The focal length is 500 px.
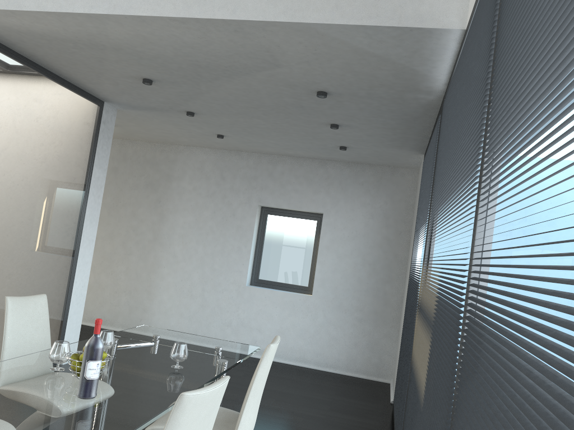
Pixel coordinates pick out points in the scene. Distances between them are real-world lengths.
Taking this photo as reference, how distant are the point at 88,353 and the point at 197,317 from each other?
4759 mm

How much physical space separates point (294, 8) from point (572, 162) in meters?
2.30

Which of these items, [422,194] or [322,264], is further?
[322,264]

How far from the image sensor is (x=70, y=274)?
4.94 m

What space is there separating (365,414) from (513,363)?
14.1ft

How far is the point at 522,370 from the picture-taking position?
80 centimetres

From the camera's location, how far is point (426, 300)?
2.75 metres

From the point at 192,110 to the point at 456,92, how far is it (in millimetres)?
3047

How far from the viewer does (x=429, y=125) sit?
14.1ft

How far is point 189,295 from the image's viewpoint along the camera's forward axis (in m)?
6.79

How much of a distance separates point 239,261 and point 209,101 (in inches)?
107

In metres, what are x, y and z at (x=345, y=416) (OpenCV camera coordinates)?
(0.54, 1.88, 4.63)

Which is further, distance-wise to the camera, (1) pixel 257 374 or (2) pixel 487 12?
(1) pixel 257 374

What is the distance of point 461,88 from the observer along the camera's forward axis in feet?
7.65

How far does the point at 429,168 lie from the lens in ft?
13.5

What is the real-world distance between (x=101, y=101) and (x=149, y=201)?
2.20m

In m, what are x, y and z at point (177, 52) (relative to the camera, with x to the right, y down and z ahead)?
(-0.76, -1.12, 3.43)

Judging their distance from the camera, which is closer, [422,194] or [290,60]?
[290,60]

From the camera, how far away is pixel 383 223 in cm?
636

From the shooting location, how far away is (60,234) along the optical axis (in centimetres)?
470

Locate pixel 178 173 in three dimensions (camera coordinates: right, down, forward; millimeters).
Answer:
(-1525, -587, 6988)

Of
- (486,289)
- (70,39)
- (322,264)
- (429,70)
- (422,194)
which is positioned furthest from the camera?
(322,264)

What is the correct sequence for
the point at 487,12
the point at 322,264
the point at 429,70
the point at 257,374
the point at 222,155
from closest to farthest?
1. the point at 487,12
2. the point at 257,374
3. the point at 429,70
4. the point at 322,264
5. the point at 222,155
